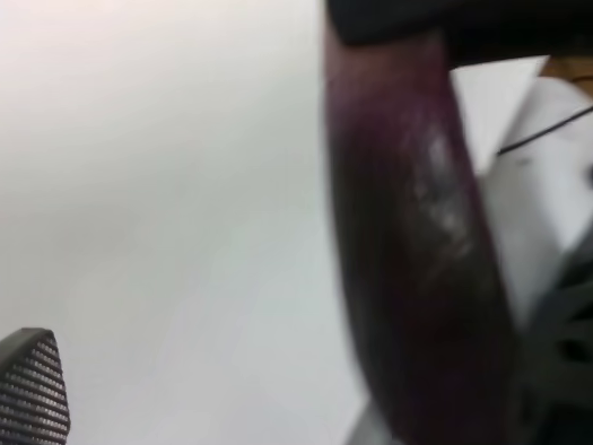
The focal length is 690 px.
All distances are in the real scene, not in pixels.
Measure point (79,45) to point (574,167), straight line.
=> Close to 41.2 centimeters.
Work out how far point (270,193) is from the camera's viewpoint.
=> 37.7 centimeters or so.
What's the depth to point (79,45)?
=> Somewhere near 34.5 centimeters.
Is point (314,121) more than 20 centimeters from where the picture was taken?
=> yes
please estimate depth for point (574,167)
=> Looks like 57.4 centimeters.
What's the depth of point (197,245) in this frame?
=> Roughly 36.5 centimeters.
